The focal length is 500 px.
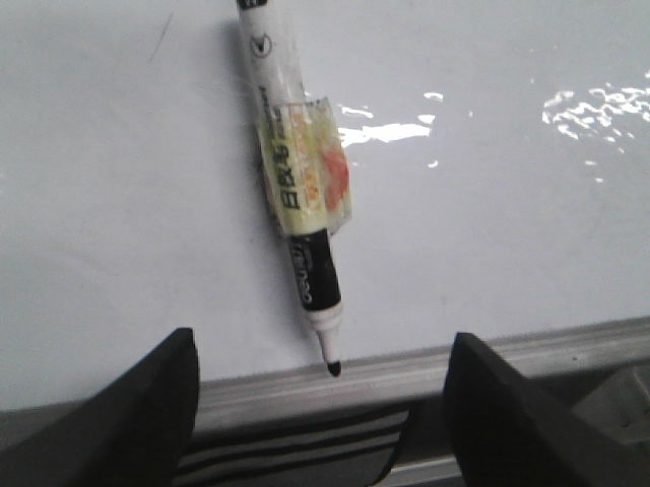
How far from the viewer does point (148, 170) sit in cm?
17.4

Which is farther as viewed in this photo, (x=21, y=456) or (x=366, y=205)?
(x=366, y=205)

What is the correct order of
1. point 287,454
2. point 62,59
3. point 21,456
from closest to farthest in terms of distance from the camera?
1. point 21,456
2. point 62,59
3. point 287,454

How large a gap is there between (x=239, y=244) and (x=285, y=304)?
0.030 m

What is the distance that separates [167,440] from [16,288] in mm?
115

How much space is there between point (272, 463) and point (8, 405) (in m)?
0.243

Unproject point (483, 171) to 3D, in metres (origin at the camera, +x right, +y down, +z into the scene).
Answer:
(0.062, -0.020, 0.196)

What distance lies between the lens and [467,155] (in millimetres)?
193

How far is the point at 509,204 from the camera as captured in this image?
7.92 inches

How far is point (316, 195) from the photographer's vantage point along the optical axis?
161 mm

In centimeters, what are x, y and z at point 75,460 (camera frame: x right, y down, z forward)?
(-3.2, 3.0, 6.5)

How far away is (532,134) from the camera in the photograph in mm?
196

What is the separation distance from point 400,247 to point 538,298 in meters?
0.067

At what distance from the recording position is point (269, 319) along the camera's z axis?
19.4 cm

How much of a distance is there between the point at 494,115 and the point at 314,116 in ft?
0.247

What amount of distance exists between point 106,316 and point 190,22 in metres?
0.107

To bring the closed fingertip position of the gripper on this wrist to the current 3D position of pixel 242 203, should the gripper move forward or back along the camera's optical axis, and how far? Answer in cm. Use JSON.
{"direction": "forward", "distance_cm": 6.6}

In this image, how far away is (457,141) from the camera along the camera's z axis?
191 millimetres

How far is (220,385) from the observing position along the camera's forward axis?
196mm

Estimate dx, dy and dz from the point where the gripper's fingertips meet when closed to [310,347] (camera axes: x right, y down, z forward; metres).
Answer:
(-0.006, 0.017, 0.083)

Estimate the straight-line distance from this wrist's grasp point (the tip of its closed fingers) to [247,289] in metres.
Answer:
0.079

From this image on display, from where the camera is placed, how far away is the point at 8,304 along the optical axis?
17.5 cm

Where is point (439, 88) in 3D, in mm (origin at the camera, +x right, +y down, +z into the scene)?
(42, -50, 186)

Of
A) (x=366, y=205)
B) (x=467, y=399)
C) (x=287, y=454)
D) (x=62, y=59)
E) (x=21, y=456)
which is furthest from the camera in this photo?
(x=287, y=454)

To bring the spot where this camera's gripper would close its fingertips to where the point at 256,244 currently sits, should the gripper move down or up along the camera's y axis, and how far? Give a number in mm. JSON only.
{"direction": "up", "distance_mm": 25}

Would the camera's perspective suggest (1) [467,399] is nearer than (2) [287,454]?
Yes

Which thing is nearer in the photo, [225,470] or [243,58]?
[243,58]
